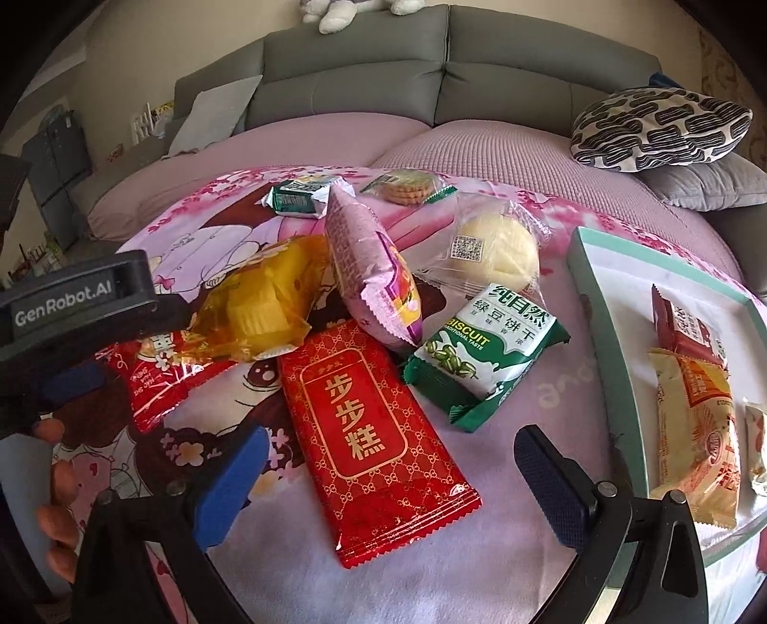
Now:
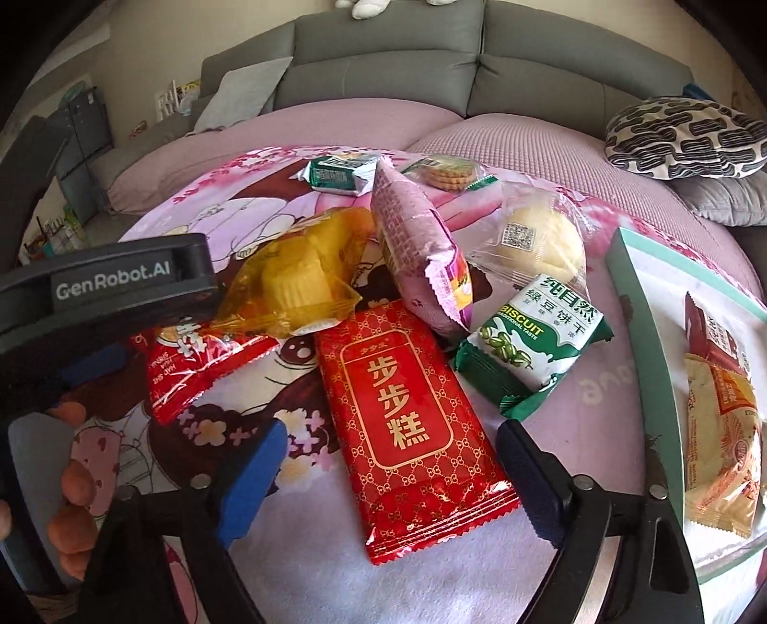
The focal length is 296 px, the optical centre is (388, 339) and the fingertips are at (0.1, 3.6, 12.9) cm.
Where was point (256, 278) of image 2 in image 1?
[221, 307]
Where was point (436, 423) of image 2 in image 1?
[391, 433]
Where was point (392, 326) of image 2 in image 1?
[347, 345]
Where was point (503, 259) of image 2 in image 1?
[454, 271]
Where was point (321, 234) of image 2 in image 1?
[276, 265]
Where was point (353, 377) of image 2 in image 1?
[312, 396]
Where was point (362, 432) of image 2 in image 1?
[323, 446]
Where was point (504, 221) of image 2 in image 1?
[454, 233]
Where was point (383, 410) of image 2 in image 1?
[341, 425]
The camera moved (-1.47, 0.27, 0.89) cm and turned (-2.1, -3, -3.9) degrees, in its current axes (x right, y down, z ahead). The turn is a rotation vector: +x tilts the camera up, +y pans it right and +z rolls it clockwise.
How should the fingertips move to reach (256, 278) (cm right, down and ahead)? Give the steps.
Same point in image 1: (221, 307)
Lens distortion: too large to triangulate
Estimated depth ≈ 11.7 cm
Right of the camera ≈ -5.8 cm
Down from the camera ≈ -2.6 cm
Offset = (right, down, depth) - fingertips = (-5.8, -2.6, 11.7) - (0.1, 3.6, 12.9) = (-5.9, -6.2, -1.2) cm
Would closing now pinch that exact spot? no
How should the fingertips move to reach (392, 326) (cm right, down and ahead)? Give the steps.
Same point in image 1: (347, 345)
Lens distortion: small
With the camera's turn undone = (347, 345) rotated by (2.1, 3, 3.9) degrees = (363, 332)
Shift in x = 363 - 392 = -29 px
Pixels from centre = 363 - 388 = -25 px
Depth = (focal length · move right - pixels from centre · move ahead) / shift = (296 · (-1.47) - (-25) · 0.89) / (-29) = (-435.12 - (-22.25)) / (-29) = -412.87 / (-29) = 14.2 cm
Right of the camera = (x - centre x) · depth / focal length = (392 - 388) · 14.2 / 296 = 0.2 cm
Down from the camera = (y - centre y) · depth / focal length = (326 - 339) · 14.2 / 296 = -0.6 cm
Offset = (right, down, depth) - fingertips = (0.2, -0.6, 14.2) - (0.1, 3.6, 12.9) = (0.1, -4.2, 1.3) cm
Would closing now pinch that exact spot? no
